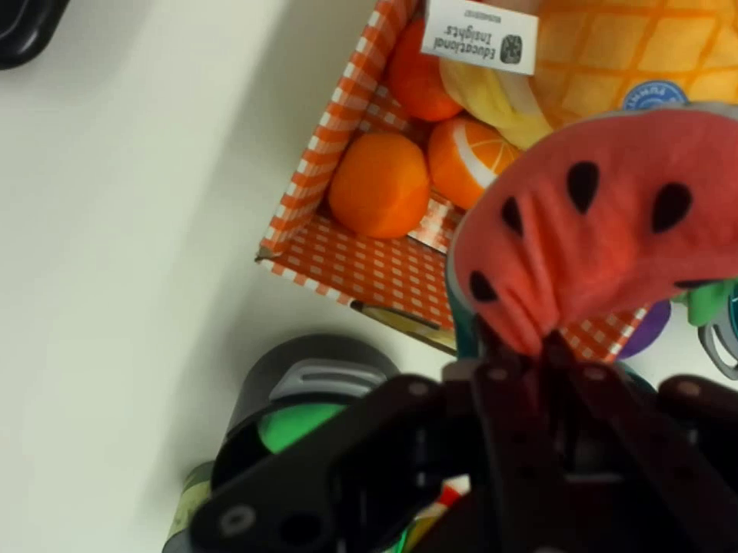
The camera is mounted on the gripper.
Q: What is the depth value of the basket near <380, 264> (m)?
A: 0.284
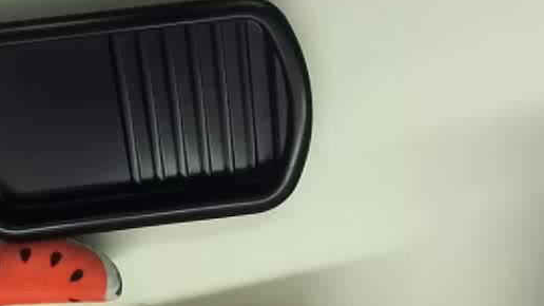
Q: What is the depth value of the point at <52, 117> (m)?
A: 0.548
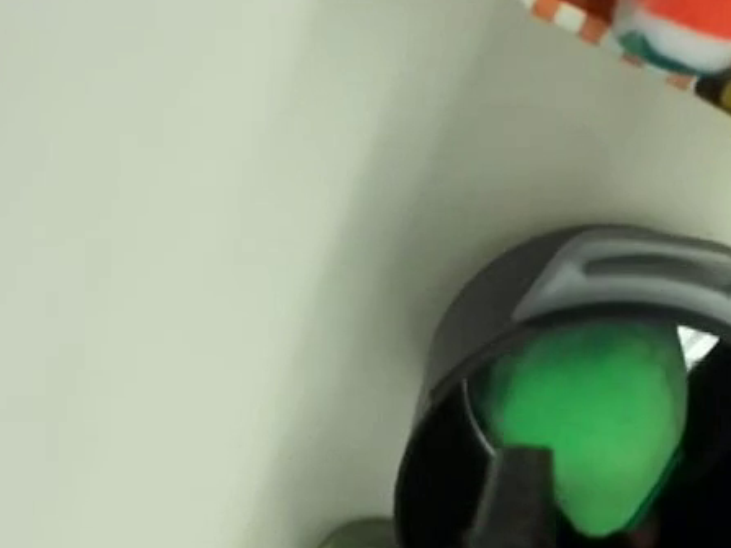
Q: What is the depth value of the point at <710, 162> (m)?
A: 0.349
